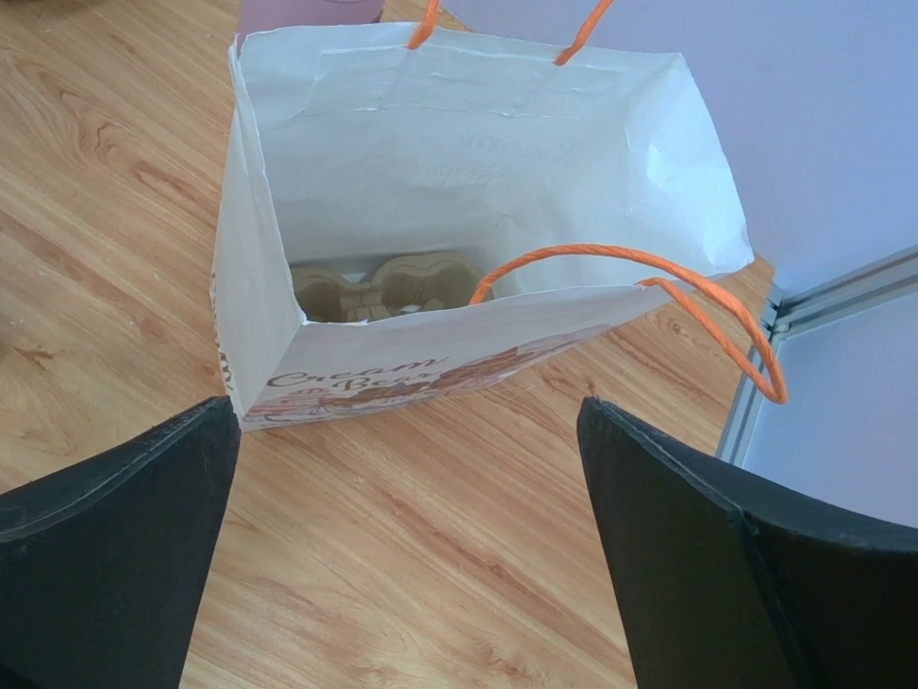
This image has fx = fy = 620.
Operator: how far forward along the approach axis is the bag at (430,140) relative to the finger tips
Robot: 8.2 inches
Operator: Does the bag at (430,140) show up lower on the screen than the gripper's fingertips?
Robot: no
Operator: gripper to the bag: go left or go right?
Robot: right
